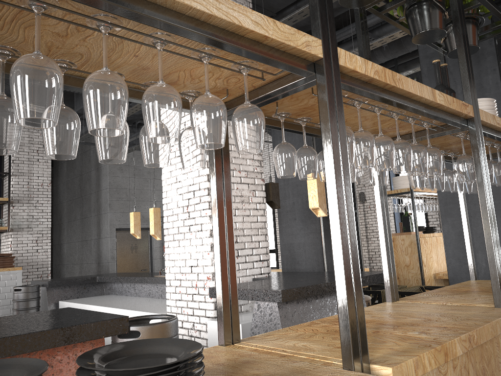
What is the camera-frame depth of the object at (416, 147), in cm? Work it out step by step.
Edges: (413, 118), (415, 175)
Real size parallel to the image plane ≈ 26.6 cm
Size in pixels = √((415 − 413)² + (175 − 118)²) = 57 px
Focal length ≈ 430 px
Distance = focal length × real size ÷ size in pixels = 430 × 26.6 ÷ 57 = 200.7 cm
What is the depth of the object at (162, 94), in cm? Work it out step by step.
Edges: (161, 32), (161, 144)
Real size parallel to the image plane ≈ 28.4 cm
Size in pixels = 144 − 32 = 112 px
Distance = focal length × real size ÷ size in pixels = 430 × 28.4 ÷ 112 = 109.0 cm
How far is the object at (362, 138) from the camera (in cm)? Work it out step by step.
Edges: (361, 101), (365, 168)
Real size parallel to the image plane ≈ 26.6 cm
Size in pixels = √((365 − 361)² + (168 − 101)²) = 67 px
Distance = focal length × real size ÷ size in pixels = 430 × 26.6 ÷ 67 = 170.7 cm
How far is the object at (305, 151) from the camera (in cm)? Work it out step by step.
Edges: (304, 117), (307, 180)
Real size parallel to the image plane ≈ 27.7 cm
Size in pixels = √((307 − 304)² + (180 − 117)²) = 63 px
Distance = focal length × real size ÷ size in pixels = 430 × 27.7 ÷ 63 = 189.1 cm
